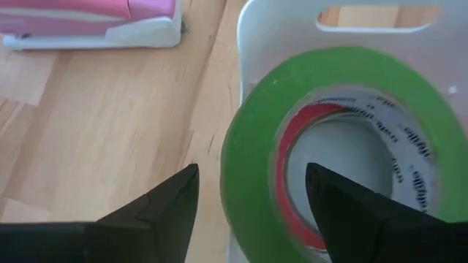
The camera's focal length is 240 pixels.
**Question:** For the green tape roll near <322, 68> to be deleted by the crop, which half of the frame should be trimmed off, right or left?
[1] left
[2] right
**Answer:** 2

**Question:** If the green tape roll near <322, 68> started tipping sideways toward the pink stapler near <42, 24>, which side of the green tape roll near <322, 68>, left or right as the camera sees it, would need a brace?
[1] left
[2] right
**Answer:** 1

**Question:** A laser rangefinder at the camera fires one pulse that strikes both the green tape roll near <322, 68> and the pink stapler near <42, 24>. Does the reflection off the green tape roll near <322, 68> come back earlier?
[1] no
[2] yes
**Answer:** 2

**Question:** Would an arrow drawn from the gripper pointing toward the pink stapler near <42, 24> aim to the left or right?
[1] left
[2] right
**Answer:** 1

